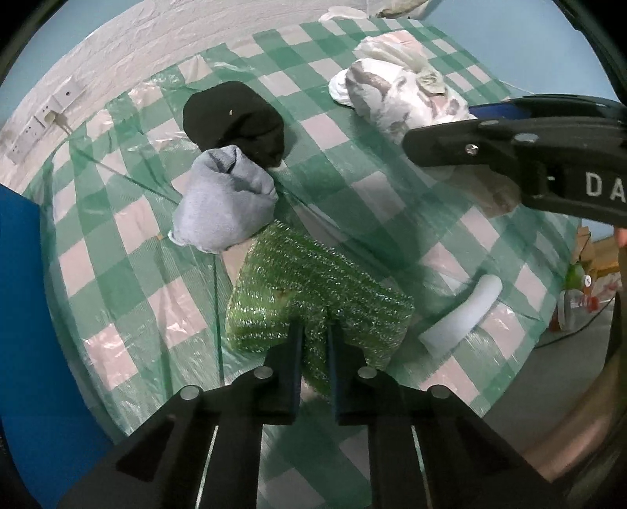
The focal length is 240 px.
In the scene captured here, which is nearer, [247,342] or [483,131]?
[483,131]

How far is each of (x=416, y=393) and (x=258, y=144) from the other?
15.1 centimetres

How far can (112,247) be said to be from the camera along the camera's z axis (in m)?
0.122

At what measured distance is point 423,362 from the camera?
0.415ft

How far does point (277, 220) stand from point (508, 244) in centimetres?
18.9

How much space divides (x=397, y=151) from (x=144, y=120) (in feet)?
0.727

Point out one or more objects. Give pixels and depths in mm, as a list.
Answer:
- glittery green bubble sheet [314,282]: 128 mm
- green-checked table [118,243]: 124 mm
- white foam cylinder [463,313]: 122 mm
- rolled grey sock [223,208]: 102 mm

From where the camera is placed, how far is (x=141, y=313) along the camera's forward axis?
118 millimetres

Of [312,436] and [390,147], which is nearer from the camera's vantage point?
[312,436]

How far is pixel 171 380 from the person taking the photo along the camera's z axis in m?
0.111

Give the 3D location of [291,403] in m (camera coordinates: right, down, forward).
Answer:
(-0.006, 0.044, 0.066)

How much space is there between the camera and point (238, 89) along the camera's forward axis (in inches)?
4.49

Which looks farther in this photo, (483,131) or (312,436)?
(312,436)

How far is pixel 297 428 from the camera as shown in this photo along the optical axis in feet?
0.379

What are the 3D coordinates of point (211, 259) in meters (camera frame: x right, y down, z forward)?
(-0.061, -0.003, 0.136)

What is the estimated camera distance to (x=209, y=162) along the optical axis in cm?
10.3

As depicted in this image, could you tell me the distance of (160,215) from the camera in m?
0.135

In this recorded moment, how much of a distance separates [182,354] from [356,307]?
0.104 meters
